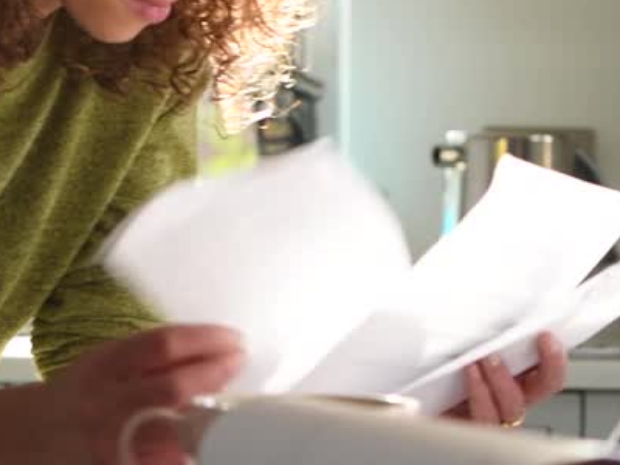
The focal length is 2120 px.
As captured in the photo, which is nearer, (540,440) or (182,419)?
(540,440)

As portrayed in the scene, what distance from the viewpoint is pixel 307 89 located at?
3.18 m

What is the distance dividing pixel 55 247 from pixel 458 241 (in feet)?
1.44

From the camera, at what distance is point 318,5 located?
329 cm

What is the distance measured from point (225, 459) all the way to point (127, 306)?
73 cm

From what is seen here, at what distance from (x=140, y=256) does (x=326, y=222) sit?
4.6 inches

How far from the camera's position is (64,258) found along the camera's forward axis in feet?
5.03

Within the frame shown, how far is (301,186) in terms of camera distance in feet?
3.43

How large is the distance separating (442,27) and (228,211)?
2172 millimetres

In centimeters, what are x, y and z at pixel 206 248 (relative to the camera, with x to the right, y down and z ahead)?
(-5, 1, 102)

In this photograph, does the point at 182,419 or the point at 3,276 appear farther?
the point at 3,276

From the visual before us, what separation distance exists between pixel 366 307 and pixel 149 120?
447mm

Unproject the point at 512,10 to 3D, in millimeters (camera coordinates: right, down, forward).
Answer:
(301, -330, 3166)

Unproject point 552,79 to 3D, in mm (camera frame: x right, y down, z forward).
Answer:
(362, -228, 3180)

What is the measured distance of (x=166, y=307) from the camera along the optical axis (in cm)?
103

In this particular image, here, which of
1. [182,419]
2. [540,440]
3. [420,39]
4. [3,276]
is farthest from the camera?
[420,39]

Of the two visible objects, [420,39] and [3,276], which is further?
[420,39]

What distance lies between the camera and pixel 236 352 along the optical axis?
3.41 ft

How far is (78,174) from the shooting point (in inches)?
59.7

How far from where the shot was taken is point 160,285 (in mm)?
1013

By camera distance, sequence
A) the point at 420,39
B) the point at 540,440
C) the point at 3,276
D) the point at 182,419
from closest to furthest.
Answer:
the point at 540,440 < the point at 182,419 < the point at 3,276 < the point at 420,39

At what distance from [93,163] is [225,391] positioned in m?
0.48

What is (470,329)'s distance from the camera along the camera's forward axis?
121 centimetres
